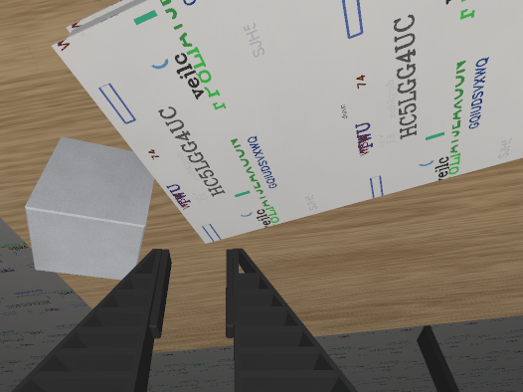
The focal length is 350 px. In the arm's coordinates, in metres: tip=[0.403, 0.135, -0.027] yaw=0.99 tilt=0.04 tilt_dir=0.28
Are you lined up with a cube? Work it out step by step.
Cube: at (89, 210)
Going straight down, the gripper lands at: (202, 160)
Error right in the image ≈ -0.044 m
Error up in the image ≈ -0.004 m
Image right, in the arm's axes = (cos(yaw), sin(yaw)) = (cos(0.99), sin(0.99)) = (0.549, 0.836)
Image up, in the arm's axes = (-sin(yaw), cos(yaw)) = (-0.836, 0.549)
Move = error right · image right + error up · image up = -0.044 · (0.549, 0.836) + (-0.004) · (-0.836, 0.549) = (-0.021, -0.039) m
Goal = tip + move = (0.403, 0.135) + (-0.021, -0.039) = (0.382, 0.096) m
Distance to move = √((-0.021)² + (-0.039)²) = 0.044 m
Lined up (within 0.02 m)? 0.044 ≥ 0.02, so no
